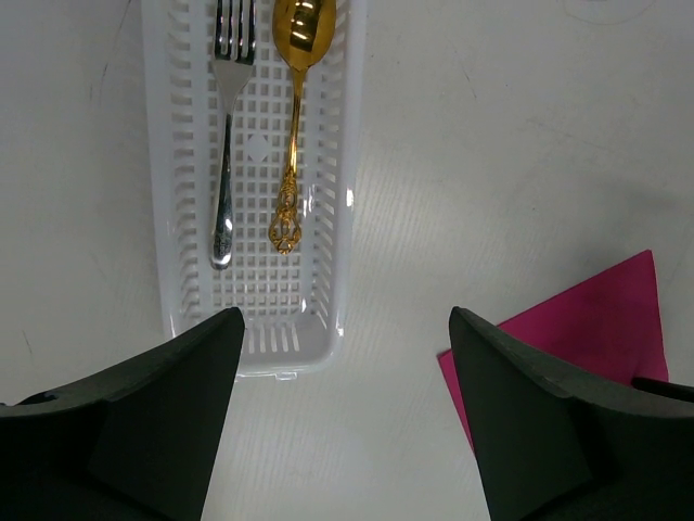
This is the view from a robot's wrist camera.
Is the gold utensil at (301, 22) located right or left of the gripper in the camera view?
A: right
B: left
B
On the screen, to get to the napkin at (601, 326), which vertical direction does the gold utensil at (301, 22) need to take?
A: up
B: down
B
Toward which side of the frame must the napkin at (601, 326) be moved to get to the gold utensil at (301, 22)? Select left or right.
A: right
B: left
B
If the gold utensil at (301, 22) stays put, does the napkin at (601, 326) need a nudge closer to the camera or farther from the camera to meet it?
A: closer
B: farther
A
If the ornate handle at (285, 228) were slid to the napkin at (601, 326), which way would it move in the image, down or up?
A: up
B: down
B
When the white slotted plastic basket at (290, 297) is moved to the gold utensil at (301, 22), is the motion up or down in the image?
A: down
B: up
B
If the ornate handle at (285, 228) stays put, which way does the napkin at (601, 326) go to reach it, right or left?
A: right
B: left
B
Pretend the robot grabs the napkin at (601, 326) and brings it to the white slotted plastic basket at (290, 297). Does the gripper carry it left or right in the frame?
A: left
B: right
A
